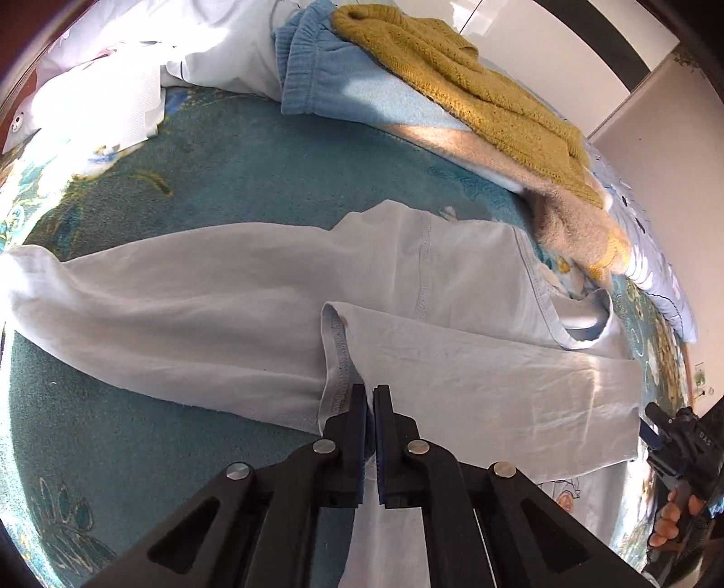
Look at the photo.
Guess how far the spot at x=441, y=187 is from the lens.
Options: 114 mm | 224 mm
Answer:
224 mm
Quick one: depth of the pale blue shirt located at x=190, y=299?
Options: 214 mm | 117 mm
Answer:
117 mm
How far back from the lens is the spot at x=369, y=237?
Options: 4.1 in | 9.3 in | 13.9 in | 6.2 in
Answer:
6.2 in
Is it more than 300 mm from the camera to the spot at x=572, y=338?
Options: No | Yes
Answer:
No
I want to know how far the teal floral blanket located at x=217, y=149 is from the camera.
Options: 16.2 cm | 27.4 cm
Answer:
16.2 cm
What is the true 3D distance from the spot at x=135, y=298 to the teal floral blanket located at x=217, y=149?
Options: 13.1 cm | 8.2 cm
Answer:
13.1 cm
